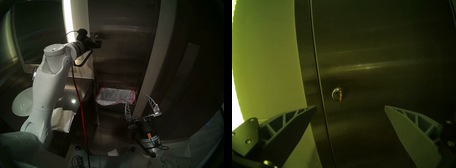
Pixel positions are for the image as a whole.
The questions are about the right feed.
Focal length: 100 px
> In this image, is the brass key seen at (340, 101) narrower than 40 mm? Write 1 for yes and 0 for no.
1
